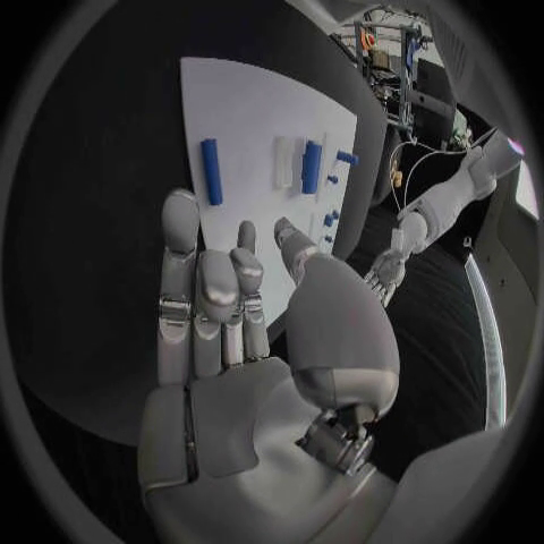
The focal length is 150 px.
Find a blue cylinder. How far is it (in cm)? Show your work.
Position in the image: (209, 146)
Edge pixels: (207, 140), (215, 204)
Span in pixels = sqrt((215 - 207)^2 + (204 - 140)^2) = 64 px
Physical span: about 4.8 cm
Distance = focal length * physical span / span in pixels = 150 * 4.8 / 64 = 11.2 cm
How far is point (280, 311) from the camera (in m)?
0.375
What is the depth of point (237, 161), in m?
0.147
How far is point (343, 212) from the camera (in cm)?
42.7
